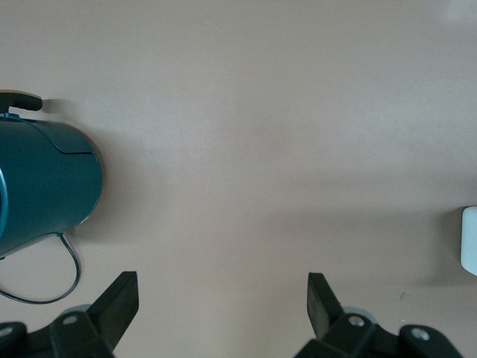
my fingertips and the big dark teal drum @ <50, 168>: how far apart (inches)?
About 16.3 inches
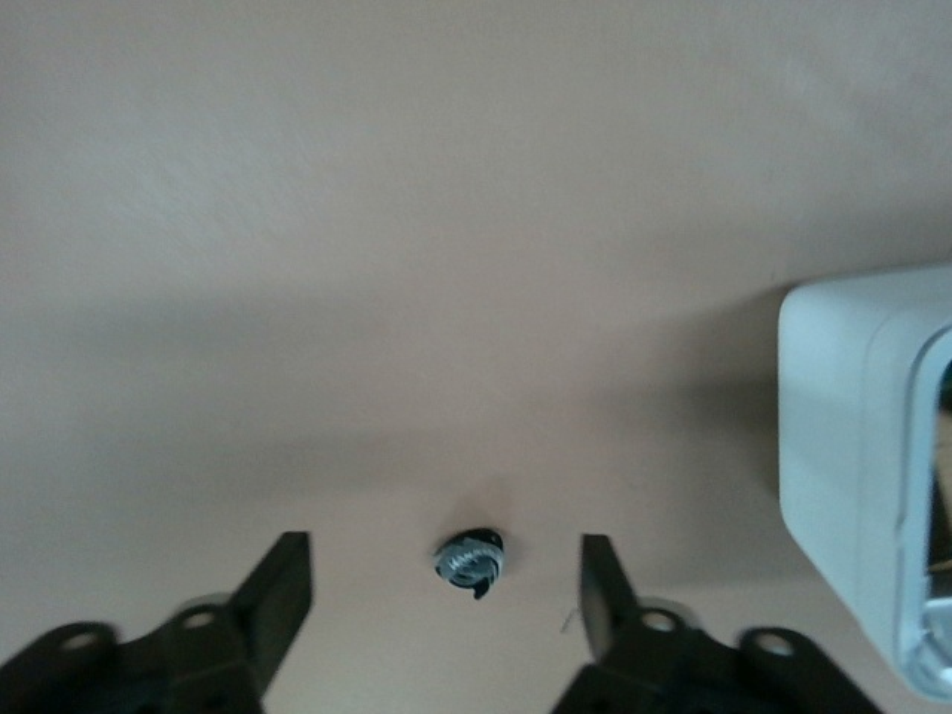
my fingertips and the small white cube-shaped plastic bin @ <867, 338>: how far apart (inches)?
About 7.3 inches
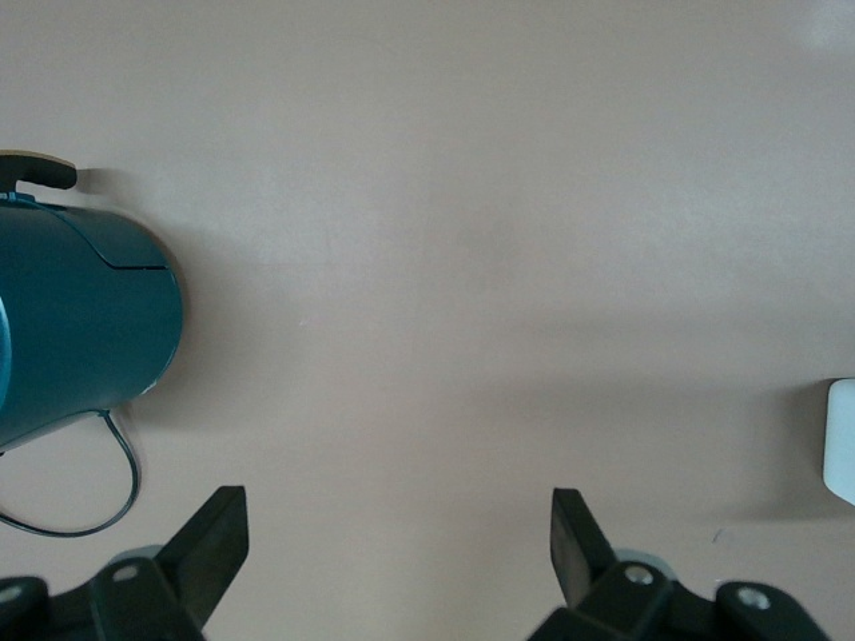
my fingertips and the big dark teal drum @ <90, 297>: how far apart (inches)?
About 16.1 inches
